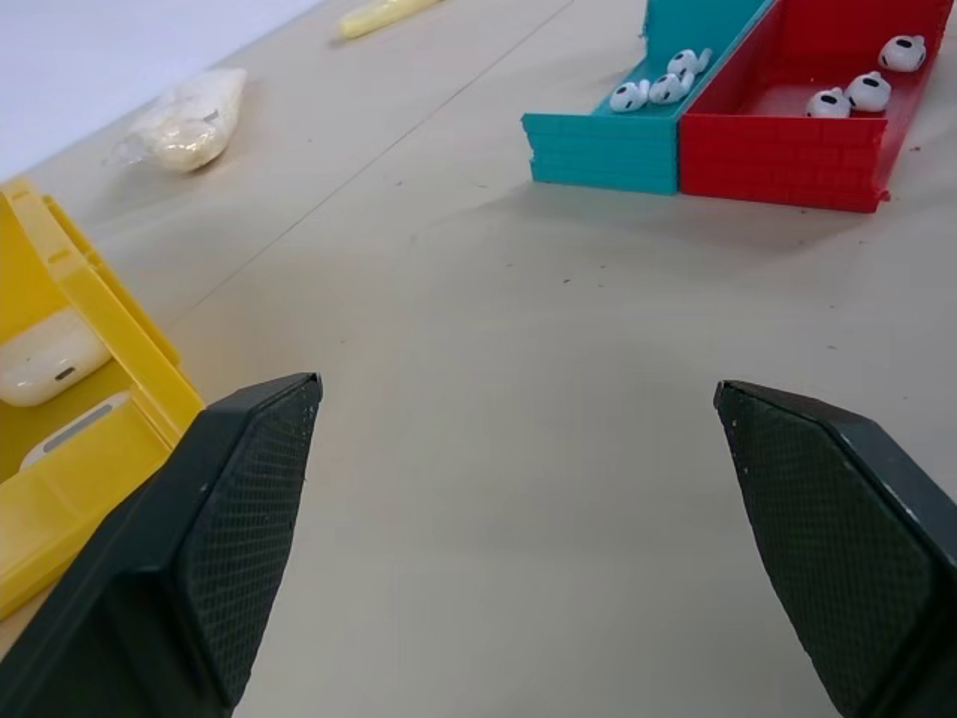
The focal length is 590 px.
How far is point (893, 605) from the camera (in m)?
0.061
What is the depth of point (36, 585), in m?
0.215
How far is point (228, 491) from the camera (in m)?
0.065
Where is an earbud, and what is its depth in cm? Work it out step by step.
Pixel: (869, 93)
Endpoints: (847, 91), (890, 91)
Apparent size = 890 - 847 = 43 px
Actual size ~ 1.9 cm
Distance from the camera = focal length * actual size / apparent size = 590 * 1.9 / 43 = 26.1 cm
